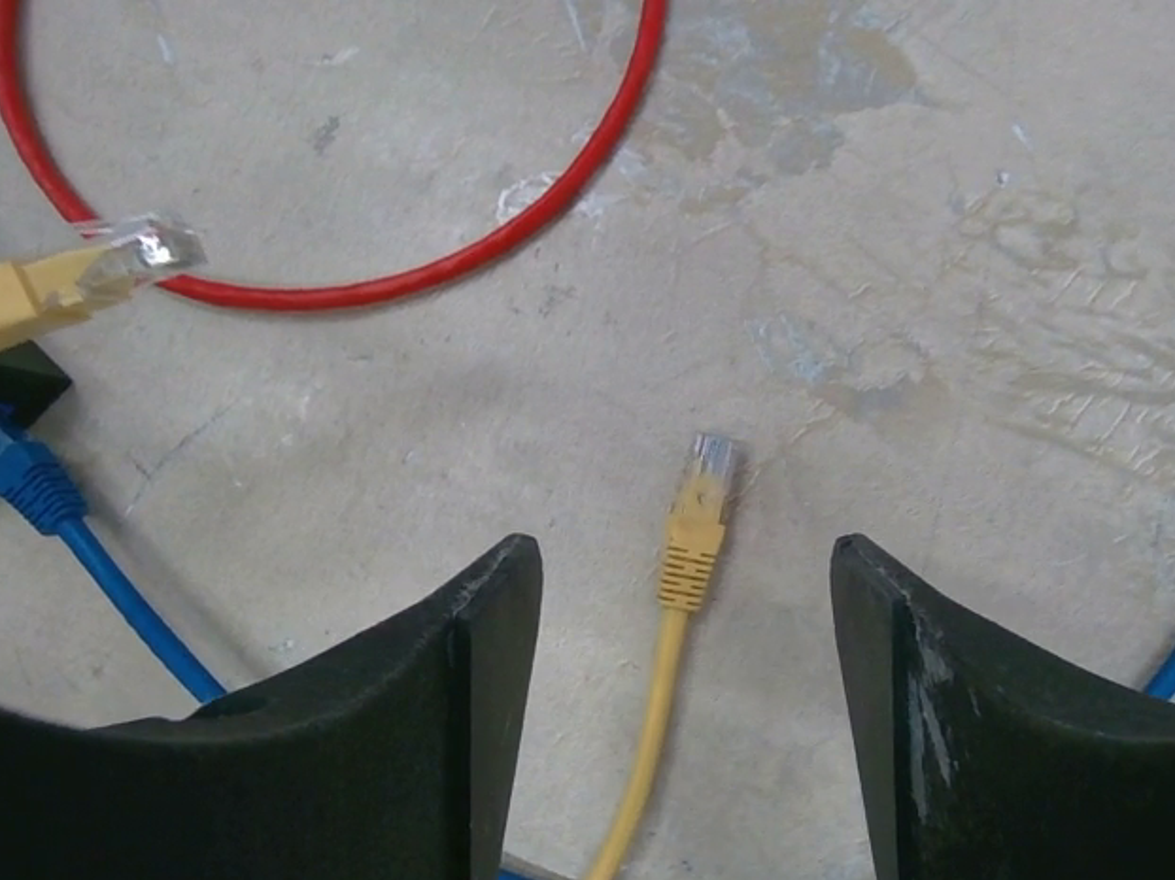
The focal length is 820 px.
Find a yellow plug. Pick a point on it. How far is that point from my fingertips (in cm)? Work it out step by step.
Where the fingertips would meet: pixel (684, 610), depth ≈ 14.8 cm
Yellow plug: pixel (16, 301), depth ≈ 11.8 cm
Ahead = object depth − fingertip depth = 11.8 − 14.8 = -3.0 cm
Right of the fingertips ≈ -9.7 cm
Down from the fingertips ≈ -5.0 cm
Total distance = √(ahead² + right² + down²) = √((-3.0)² + (-9.7)² + (-5.0)²) = 11.3 cm
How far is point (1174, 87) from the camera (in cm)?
21.4
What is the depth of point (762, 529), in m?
0.21
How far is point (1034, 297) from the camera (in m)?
0.21
